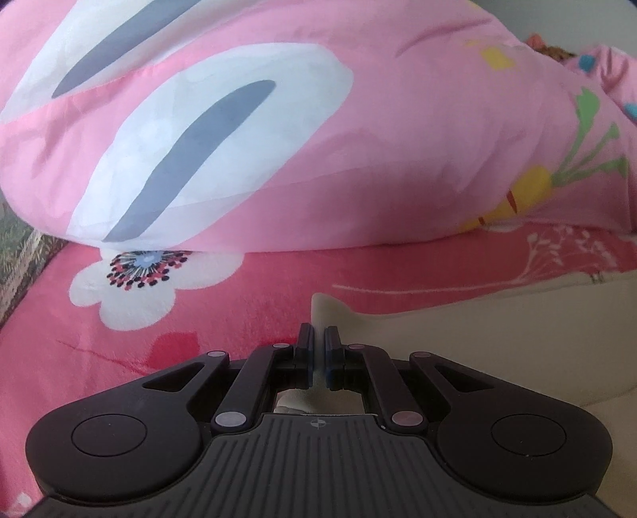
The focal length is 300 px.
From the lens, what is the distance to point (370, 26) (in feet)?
0.779

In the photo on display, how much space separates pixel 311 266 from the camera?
27.7 cm

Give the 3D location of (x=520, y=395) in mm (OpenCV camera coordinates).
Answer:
(54, 36, 61)

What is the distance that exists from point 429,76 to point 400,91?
4.3 centimetres

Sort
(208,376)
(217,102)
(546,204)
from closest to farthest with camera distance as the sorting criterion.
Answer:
(208,376)
(217,102)
(546,204)

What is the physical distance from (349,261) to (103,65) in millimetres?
317

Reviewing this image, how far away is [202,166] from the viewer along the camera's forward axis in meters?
0.231

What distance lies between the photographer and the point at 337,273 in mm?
268

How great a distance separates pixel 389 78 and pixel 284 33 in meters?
0.112

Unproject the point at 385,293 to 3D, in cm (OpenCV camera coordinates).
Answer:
(5.5, 2.6, 24.3)

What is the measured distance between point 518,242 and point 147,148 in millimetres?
389

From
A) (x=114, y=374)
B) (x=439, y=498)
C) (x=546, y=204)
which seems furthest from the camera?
(x=546, y=204)

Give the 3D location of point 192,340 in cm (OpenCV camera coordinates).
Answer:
(-9.8, 6.0, 21.0)

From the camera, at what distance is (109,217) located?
25.7 cm

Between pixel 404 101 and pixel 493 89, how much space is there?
0.333 feet

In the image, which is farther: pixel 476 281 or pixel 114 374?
pixel 476 281

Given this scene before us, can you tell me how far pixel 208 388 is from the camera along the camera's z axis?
0.076 metres

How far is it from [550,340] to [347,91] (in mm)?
256

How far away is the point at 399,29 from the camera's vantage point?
245 millimetres

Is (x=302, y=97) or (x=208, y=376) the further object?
(x=302, y=97)

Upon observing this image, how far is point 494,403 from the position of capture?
0.198 feet

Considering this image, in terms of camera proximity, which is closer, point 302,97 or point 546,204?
point 302,97

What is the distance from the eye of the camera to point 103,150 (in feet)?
0.751
